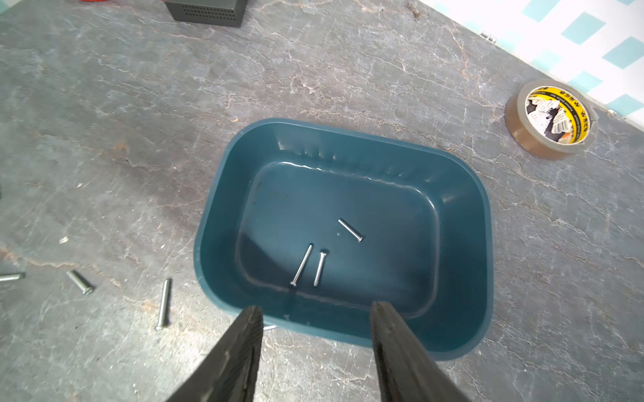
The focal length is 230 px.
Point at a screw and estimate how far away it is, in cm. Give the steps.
Pixel: (72, 274)
Edges: (68, 271), (90, 293)
Apparent span = √((90 − 68)² + (293 − 271)²) = 31 px
Real span ≈ 3.4 cm
Depth = focal length × real span ÷ apparent span = 230 × 3.4 ÷ 31 = 25.2 cm
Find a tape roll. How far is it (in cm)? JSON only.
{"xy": [548, 96], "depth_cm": 30.2}
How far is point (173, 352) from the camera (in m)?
0.221
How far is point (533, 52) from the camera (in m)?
0.351
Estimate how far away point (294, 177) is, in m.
0.272
